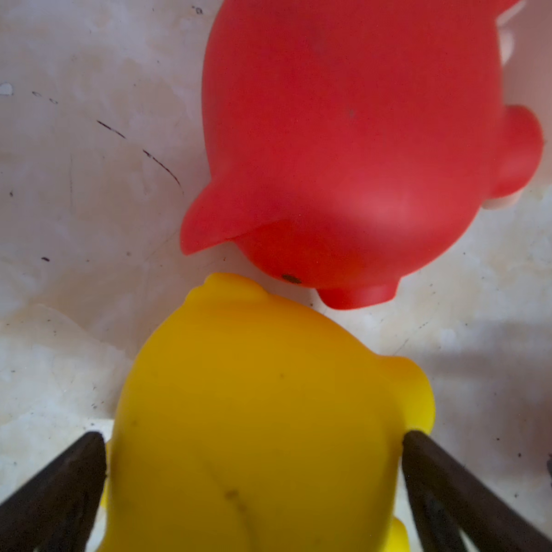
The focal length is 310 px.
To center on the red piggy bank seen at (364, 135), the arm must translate right.
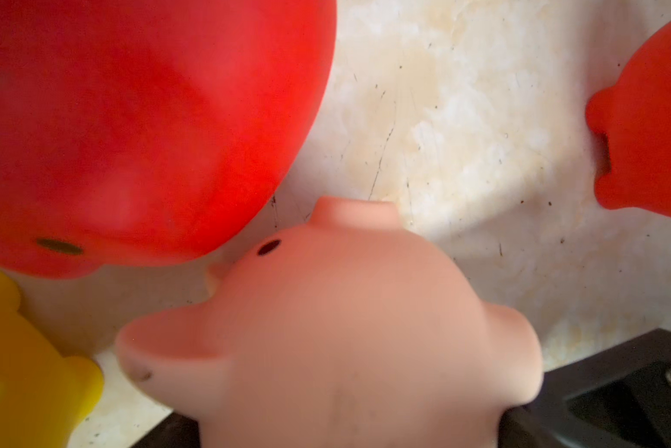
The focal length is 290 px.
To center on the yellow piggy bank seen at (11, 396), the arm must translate left.
